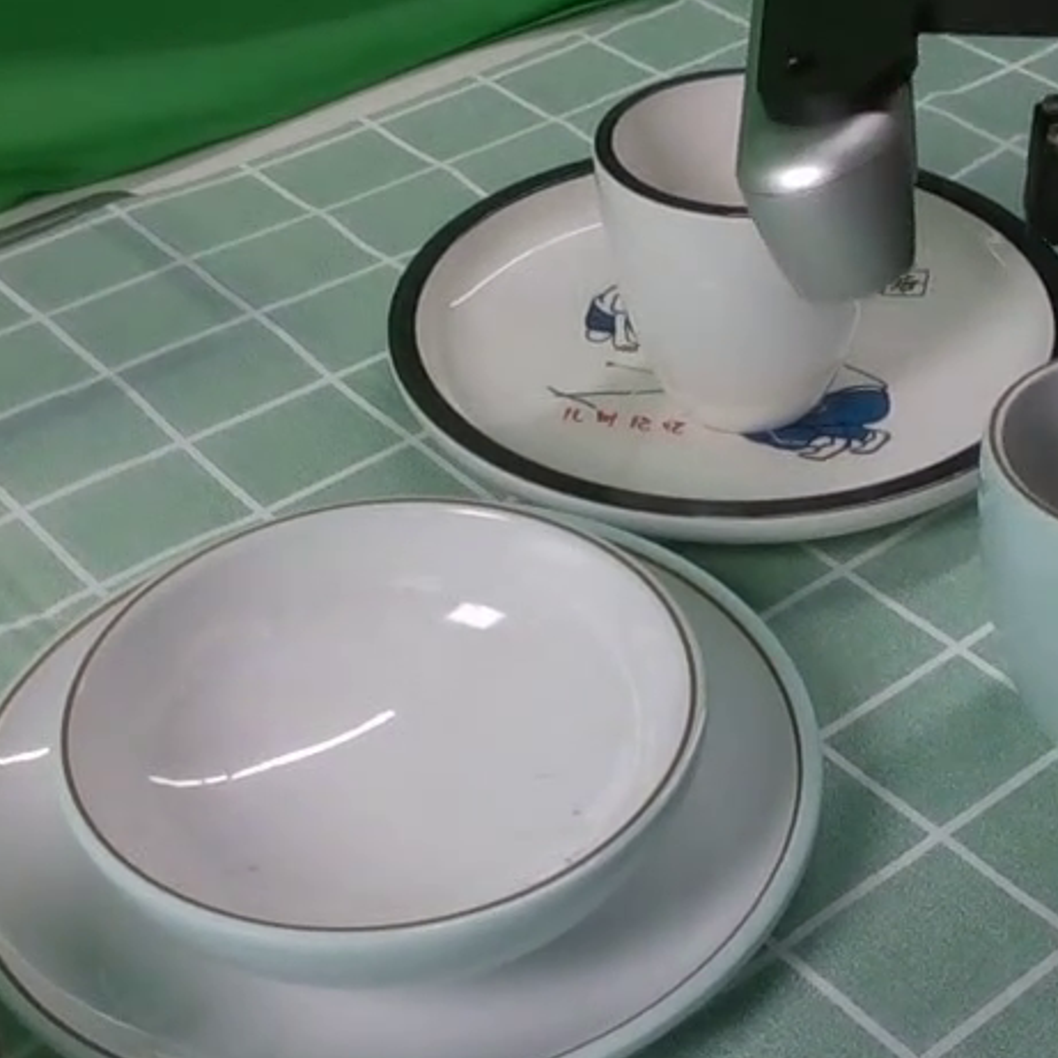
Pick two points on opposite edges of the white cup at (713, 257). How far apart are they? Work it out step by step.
Actual size ≈ 9.4 cm
Edge pixels: (630, 94), (797, 419)
Size in the image = √((797 - 630)² + (419 - 94)²) = 365 px
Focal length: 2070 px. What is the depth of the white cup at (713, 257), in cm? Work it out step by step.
Depth = focal length × actual size / size in the image = 2070 × 9.4 / 365 = 53.3 cm
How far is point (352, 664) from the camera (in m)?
0.469
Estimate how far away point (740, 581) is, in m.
0.515
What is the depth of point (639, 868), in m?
0.427
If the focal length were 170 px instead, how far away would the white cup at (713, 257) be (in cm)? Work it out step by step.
Depth = focal length × actual size / size in the image = 170 × 9.4 / 365 = 4.4 cm
